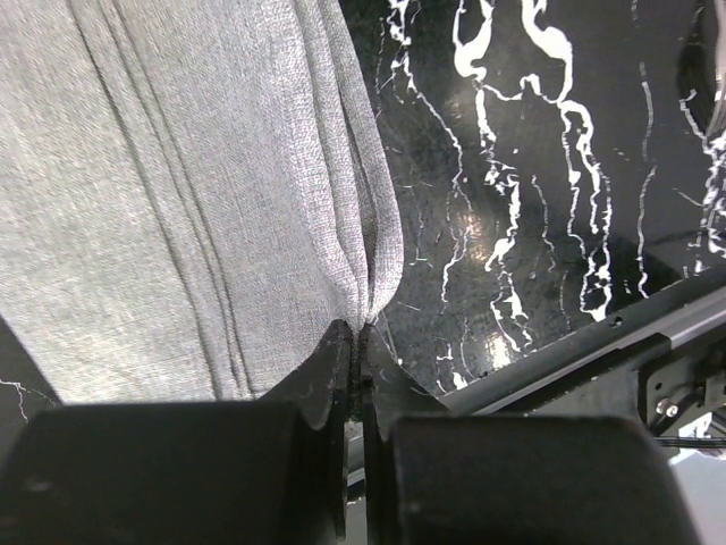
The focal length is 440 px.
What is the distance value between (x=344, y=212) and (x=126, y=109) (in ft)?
0.283

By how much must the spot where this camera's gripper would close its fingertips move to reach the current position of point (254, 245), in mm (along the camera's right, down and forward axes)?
(-44, -32, 37)

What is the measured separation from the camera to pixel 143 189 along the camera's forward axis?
0.541ft

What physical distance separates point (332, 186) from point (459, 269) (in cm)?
9.9

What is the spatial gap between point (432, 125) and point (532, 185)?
69 mm

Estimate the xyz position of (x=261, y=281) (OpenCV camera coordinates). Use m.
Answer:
(-0.045, 0.002, 0.193)

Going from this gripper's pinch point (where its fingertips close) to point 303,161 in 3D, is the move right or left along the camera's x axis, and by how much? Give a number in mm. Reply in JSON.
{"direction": "left", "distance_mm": 22}

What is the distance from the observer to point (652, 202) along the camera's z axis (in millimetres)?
272

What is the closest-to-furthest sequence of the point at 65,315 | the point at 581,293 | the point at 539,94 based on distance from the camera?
1. the point at 65,315
2. the point at 539,94
3. the point at 581,293

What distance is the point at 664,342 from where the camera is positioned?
0.316 m

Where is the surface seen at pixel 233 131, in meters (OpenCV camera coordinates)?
(-0.050, -0.055, 0.166)

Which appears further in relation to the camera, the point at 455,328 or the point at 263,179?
the point at 455,328

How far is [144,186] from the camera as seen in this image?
16.5 cm

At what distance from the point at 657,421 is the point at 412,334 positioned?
216mm

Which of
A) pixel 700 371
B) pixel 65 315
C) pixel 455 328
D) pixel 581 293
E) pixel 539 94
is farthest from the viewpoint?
pixel 700 371

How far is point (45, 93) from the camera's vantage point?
0.147 metres

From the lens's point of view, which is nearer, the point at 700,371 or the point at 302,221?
the point at 302,221

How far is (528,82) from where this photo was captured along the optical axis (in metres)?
0.221

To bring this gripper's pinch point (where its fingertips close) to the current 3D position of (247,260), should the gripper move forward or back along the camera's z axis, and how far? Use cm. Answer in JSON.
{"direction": "forward", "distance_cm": 3.9}

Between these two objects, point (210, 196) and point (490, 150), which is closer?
point (210, 196)

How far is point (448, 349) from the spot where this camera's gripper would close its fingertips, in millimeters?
123

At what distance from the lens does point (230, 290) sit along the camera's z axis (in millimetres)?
193

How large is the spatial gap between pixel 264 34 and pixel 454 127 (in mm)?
101

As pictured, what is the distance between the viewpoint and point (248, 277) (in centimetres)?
19.2

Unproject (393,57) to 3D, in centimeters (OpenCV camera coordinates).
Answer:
(1.3, -9.8, 19.7)

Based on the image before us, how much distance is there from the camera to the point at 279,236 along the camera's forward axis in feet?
0.608

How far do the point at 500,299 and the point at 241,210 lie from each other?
0.158m
